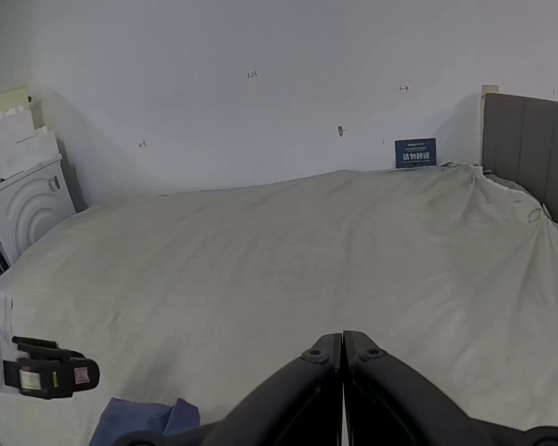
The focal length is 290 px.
Q1. depth from camera for the point at (433,49)
A1. ~88.1cm

Q2. need distance the point at (381,81) to the point at (229,41)
A2. ~65.6cm

Q3. From where this photo was taken, how far away is the point at (533,131)?
A3. ~52.6cm

Q4. In terms of depth, which comes first from the camera: the point at (326,145) or the point at (381,81)?
A4. The point at (381,81)

